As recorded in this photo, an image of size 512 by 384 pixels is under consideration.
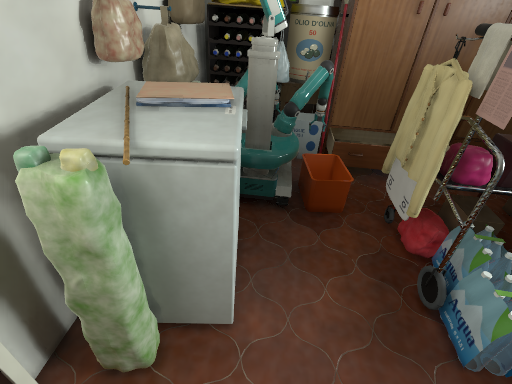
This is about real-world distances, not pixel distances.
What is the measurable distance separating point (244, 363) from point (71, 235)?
79.8 centimetres

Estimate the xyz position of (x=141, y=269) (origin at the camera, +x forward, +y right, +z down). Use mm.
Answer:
(950, -396, 268)

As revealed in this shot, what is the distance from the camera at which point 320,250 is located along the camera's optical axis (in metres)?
1.57

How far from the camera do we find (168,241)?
2.875ft

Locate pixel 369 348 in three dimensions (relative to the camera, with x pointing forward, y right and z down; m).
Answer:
(1.130, 0.467, 0.644)

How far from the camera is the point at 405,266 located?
1510mm

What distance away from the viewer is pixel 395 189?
1.54m

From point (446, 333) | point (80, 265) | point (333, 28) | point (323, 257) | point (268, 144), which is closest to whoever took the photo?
point (80, 265)

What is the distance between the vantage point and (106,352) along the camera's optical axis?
35.92 inches

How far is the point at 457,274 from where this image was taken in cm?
128.5

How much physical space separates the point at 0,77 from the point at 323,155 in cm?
173.9

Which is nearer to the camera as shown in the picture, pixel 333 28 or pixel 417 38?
pixel 417 38

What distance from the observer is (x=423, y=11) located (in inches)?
73.70

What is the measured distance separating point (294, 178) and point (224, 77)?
121.6 cm

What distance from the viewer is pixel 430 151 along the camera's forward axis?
3.918 ft

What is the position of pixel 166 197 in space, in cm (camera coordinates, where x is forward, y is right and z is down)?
(77.9, -25.4, 1.6)

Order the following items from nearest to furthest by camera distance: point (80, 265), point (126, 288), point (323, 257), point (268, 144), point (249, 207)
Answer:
point (80, 265), point (126, 288), point (323, 257), point (268, 144), point (249, 207)

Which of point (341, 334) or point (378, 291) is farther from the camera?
point (378, 291)

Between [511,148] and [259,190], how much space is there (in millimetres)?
1295

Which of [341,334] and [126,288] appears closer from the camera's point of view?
[126,288]

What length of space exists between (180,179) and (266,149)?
102.2 cm

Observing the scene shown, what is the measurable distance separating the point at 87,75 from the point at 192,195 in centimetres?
72.9

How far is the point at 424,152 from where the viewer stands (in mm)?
1264
